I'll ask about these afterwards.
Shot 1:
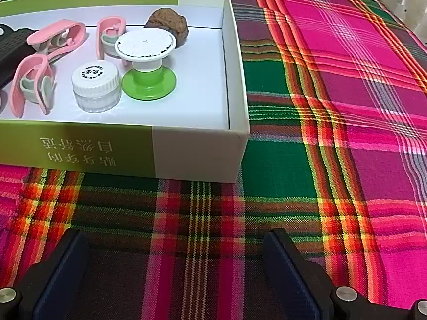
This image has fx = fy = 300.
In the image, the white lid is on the left.
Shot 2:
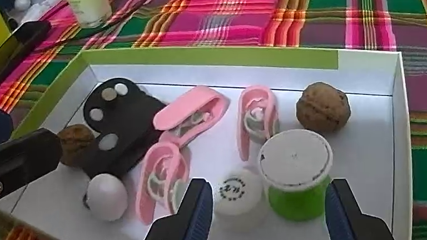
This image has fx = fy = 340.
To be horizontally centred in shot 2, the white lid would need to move left.
